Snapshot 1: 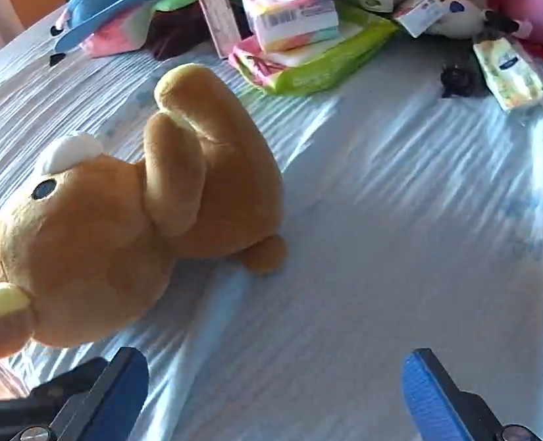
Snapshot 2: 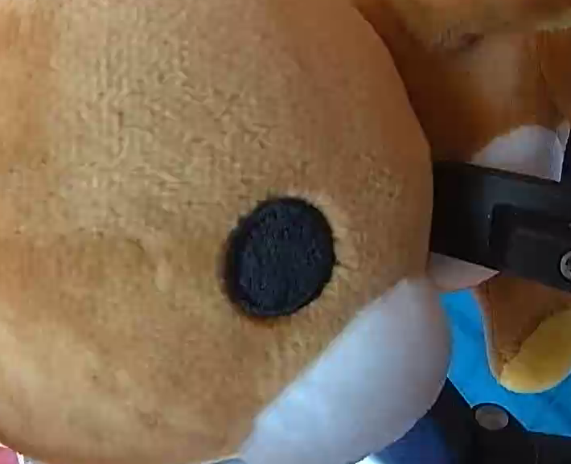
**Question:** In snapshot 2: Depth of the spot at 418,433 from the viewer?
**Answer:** 88 millimeters.

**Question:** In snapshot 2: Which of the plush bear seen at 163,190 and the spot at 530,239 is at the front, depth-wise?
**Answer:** The plush bear seen at 163,190.

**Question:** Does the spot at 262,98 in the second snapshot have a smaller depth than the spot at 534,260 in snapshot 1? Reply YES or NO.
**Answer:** YES.

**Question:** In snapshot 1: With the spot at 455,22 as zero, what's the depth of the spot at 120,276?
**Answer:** -130 millimeters.

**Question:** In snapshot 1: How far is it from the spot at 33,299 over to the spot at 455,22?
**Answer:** 373 millimeters.

